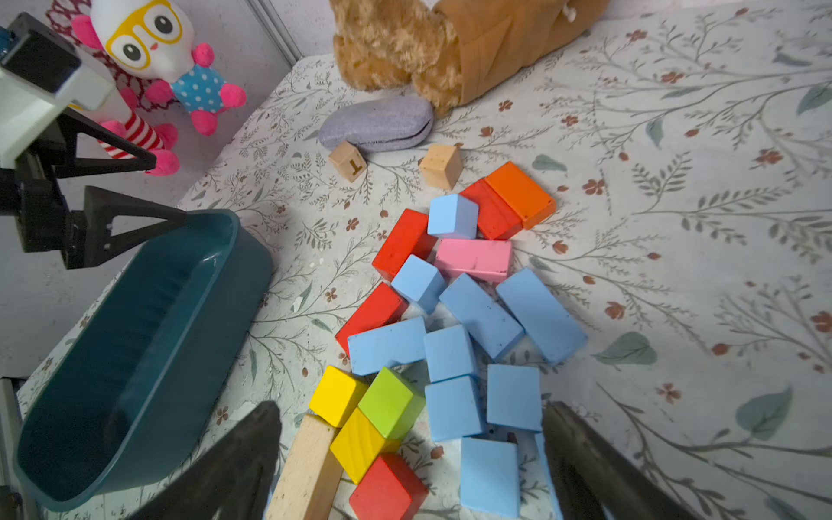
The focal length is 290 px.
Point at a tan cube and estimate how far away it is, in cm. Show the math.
Pixel: (440, 167)
Edge pixels: (421, 162), (461, 170)
Apparent size = √((461 - 421)² + (170 - 162)²) = 41 px
Physical size ≈ 4.2 cm
Depth = focal length · physical size / apparent size = 290 · 4.2 / 41 = 29.7 cm
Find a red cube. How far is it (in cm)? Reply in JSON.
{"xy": [391, 493], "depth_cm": 16.8}
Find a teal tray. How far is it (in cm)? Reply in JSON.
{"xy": [114, 425], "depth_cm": 31.2}
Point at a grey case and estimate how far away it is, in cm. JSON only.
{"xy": [382, 125], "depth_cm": 33.3}
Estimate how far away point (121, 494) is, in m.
0.27
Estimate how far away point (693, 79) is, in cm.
25.8
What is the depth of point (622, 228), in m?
0.22
